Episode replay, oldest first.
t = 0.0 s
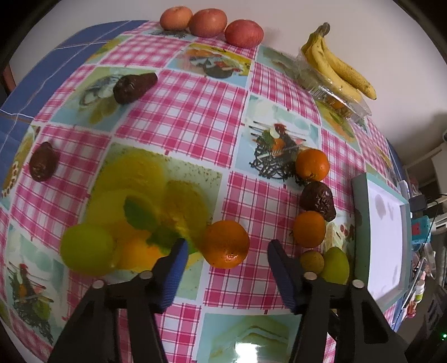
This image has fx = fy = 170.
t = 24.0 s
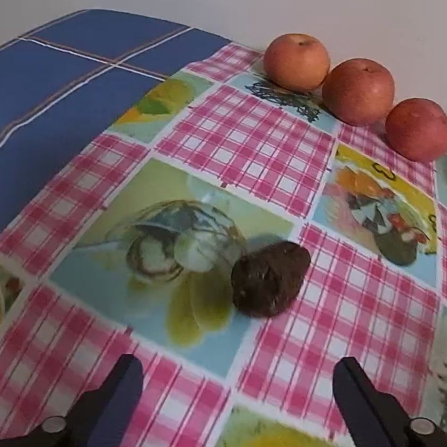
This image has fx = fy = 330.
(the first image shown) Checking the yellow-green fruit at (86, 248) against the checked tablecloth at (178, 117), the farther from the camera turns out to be the checked tablecloth.
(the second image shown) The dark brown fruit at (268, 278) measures 3.8 cm across.
